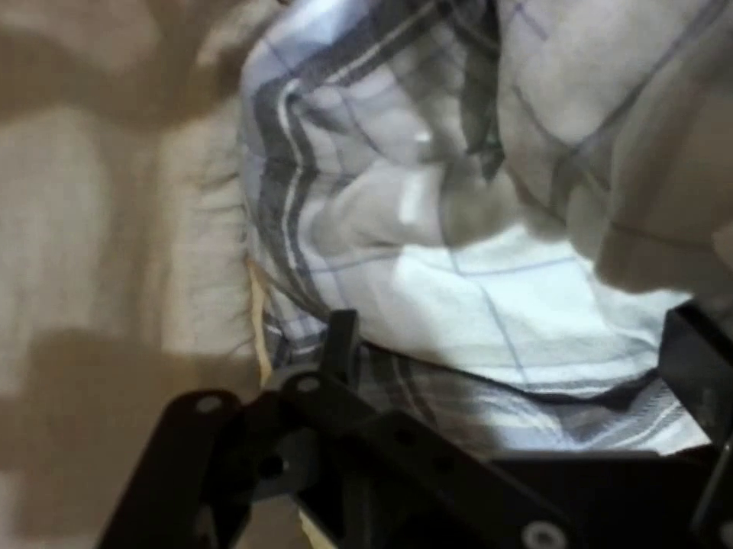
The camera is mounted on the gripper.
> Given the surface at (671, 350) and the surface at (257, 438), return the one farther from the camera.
the surface at (671, 350)
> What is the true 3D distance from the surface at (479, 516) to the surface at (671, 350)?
0.106 m
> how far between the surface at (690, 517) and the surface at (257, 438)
0.077 m
